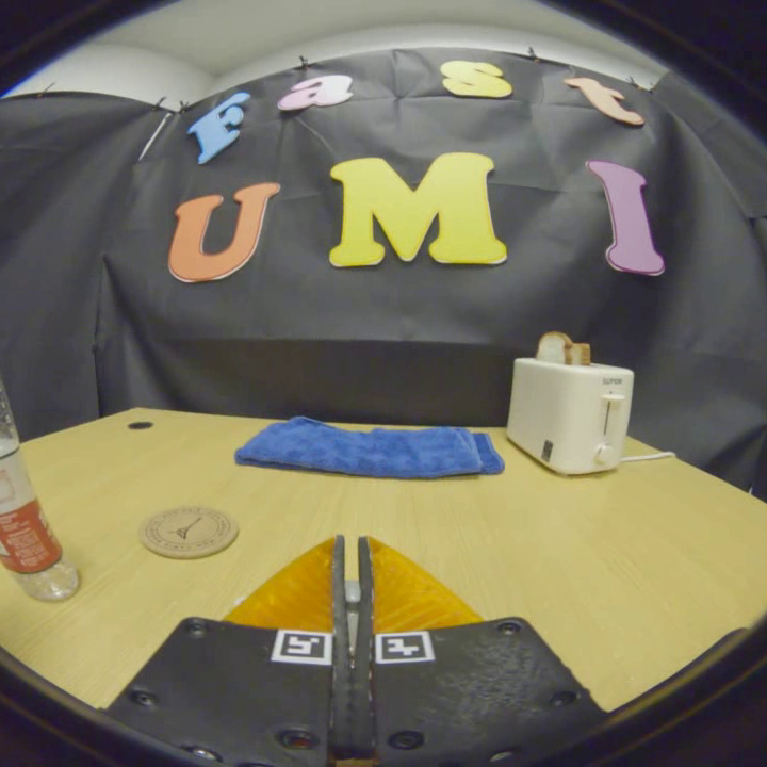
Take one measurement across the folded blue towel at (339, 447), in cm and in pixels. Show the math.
Actual size ≈ 36.9 cm
Edge pixels: (248, 441), (501, 458)
Size in the image = √((501 − 248)² + (458 − 441)²) = 254 px
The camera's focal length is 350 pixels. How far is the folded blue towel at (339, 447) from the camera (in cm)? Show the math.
Depth = focal length × actual size / size in the image = 350 × 36.9 / 254 = 50.8 cm
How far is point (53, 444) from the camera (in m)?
0.478
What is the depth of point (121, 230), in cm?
70.6
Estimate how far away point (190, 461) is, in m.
0.463
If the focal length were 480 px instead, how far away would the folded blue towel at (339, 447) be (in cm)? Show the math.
Depth = focal length × actual size / size in the image = 480 × 36.9 / 254 = 69.7 cm
